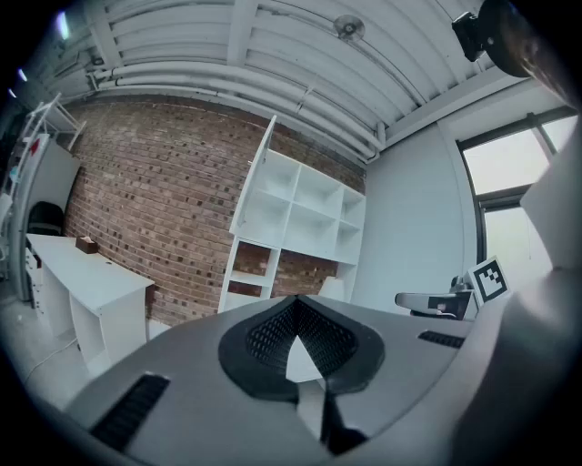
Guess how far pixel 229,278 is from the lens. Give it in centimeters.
approximately 74.7 centimeters
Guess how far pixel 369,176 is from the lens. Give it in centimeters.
approximately 165.0 centimeters
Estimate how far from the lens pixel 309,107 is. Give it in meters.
approximately 1.155 meters
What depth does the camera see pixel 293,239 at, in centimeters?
approximately 116.0 centimeters
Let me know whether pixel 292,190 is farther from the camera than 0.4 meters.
yes
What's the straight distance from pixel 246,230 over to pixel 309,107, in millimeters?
approximately 1408 millimeters
